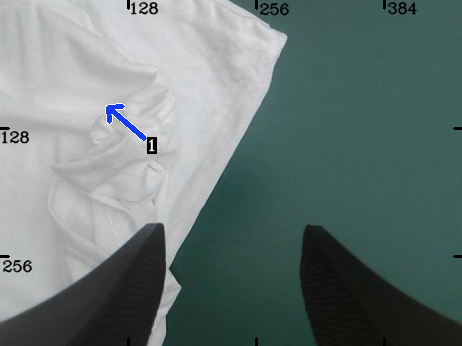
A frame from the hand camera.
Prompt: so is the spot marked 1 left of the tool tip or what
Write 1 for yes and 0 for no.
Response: 1

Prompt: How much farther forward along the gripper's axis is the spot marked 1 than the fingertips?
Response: Still 13.1 cm.

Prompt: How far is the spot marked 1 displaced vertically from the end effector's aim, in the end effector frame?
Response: You need 1.9 cm up.

